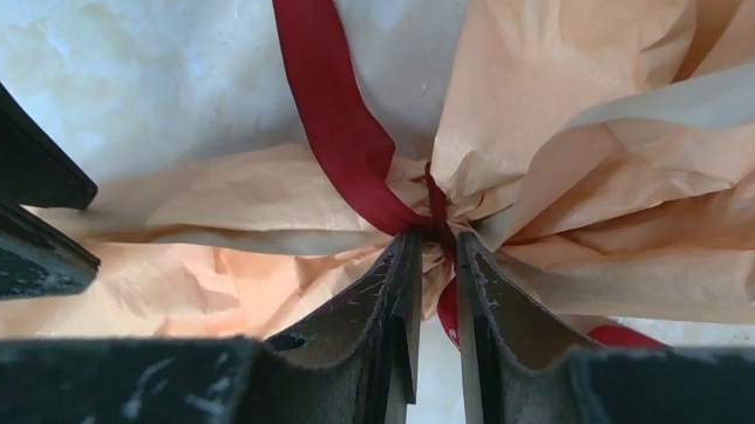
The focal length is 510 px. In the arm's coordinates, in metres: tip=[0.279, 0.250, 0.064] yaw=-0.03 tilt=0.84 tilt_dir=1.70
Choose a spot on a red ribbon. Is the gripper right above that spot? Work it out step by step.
Red ribbon: pixel (351, 142)
Spot straight below the gripper: (438, 242)
Gap right in the image ≈ -0.036 m
Gap up in the image ≈ 0.031 m
Image right, in the arm's axes = (cos(yaw), sin(yaw)) = (cos(-0.03), sin(-0.03)) = (1.000, -0.030)
Image up, in the arm's axes = (-sin(yaw), cos(yaw)) = (0.030, 1.000)
Move = gap right × image right + gap up × image up = -0.036 × (1.000, -0.030) + 0.031 × (0.030, 1.000) = (-0.035, 0.032) m
New position = tip + move = (0.279, 0.250) + (-0.035, 0.032) = (0.244, 0.282) m
Length of the move = √((-0.035)² + 0.032²) = 0.047 m
Lined up (within 0.02 m)? 0.047 ≥ 0.02, so no
